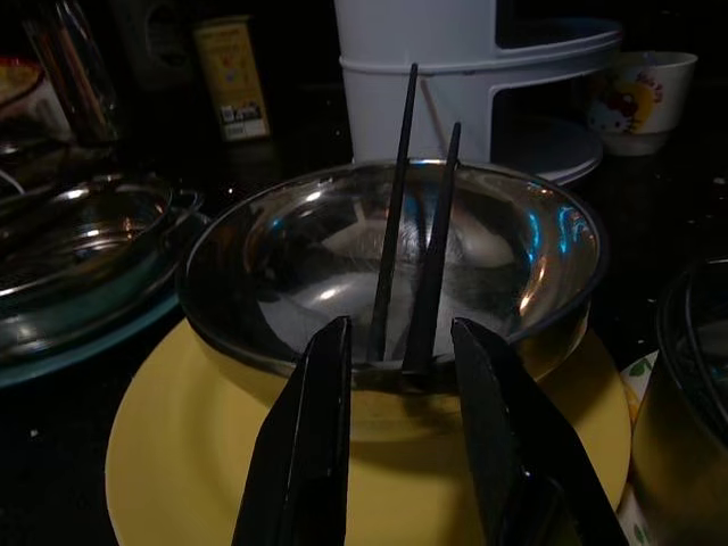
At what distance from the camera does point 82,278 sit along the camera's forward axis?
255mm

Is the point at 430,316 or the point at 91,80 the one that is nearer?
the point at 430,316

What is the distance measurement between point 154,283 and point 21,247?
12.6 centimetres

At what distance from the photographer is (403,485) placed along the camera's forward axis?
16.5 centimetres

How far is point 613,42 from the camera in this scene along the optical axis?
1.119 ft

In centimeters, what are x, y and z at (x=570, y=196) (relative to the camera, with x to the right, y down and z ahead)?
(8.3, -2.8, 18.3)

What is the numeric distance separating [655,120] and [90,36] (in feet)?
1.943

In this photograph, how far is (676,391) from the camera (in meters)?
0.122

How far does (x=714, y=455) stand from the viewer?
0.360 feet

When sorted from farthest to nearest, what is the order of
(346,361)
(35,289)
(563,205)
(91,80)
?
1. (91,80)
2. (35,289)
3. (563,205)
4. (346,361)

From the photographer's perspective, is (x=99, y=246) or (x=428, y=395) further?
(x=99, y=246)

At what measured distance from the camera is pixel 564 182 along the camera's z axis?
1.240 ft

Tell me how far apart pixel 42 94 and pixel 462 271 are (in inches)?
23.14

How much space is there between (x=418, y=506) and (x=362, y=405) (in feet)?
0.211

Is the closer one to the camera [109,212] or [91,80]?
[109,212]

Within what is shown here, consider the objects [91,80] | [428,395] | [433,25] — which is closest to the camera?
[428,395]

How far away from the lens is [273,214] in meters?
0.235

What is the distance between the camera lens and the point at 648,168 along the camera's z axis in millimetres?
412

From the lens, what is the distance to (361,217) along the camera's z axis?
0.818 feet

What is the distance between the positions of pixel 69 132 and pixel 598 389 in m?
0.637

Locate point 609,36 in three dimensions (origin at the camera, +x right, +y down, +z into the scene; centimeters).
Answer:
(18.2, -16.9, 33.6)

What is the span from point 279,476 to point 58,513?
17.5cm

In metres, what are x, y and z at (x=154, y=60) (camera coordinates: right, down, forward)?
(-0.247, -0.244, 0.542)
